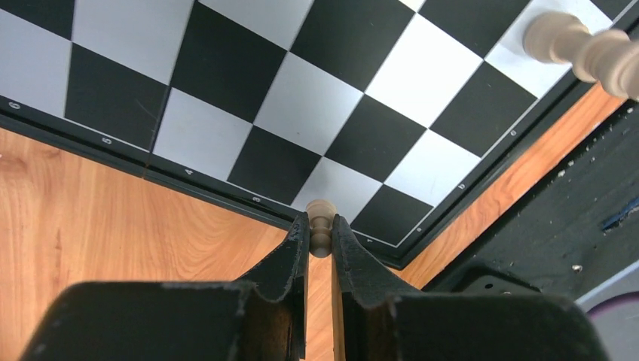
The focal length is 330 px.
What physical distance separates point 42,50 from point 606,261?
0.36m

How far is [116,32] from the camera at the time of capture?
120 mm

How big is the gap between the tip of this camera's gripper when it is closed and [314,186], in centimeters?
2.4

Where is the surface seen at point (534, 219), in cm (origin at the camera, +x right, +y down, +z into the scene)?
(14.1, 2.5, 21.8)

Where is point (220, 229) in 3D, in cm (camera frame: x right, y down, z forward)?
(-6.7, 2.9, 20.9)

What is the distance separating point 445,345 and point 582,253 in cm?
27.1

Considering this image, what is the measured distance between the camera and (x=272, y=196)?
0.555 ft

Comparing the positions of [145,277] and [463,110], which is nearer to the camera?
[463,110]

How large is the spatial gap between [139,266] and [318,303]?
0.444 feet

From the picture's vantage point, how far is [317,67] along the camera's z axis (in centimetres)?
13.1

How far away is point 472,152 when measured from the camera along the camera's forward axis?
0.16m

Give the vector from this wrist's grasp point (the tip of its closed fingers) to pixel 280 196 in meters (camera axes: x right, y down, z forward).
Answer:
(-0.022, -0.011, 0.020)

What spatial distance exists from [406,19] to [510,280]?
0.22 metres

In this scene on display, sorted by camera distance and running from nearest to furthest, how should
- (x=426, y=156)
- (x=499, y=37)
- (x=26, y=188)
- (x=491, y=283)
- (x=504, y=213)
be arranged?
1. (x=499, y=37)
2. (x=426, y=156)
3. (x=26, y=188)
4. (x=504, y=213)
5. (x=491, y=283)

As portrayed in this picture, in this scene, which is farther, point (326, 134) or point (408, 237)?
point (408, 237)

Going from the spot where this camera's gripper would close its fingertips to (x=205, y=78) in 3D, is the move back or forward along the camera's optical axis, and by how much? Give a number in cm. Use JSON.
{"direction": "back", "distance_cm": 1.8}

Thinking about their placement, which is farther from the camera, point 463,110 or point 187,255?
point 187,255

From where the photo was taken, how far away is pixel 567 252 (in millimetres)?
235

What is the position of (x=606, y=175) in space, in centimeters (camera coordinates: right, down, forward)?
(17.3, -0.5, 19.8)

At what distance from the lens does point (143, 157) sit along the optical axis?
0.15m

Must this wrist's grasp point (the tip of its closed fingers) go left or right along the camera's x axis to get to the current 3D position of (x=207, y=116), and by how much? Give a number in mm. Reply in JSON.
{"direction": "left", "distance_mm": 50}

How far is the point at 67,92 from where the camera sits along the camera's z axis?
13.2cm

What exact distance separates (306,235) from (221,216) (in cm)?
10.5

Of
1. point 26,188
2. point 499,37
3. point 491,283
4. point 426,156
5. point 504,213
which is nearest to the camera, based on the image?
point 499,37

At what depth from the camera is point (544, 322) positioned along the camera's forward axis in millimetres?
32

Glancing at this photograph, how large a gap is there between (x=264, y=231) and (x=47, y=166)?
12.5 centimetres

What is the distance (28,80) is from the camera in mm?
129
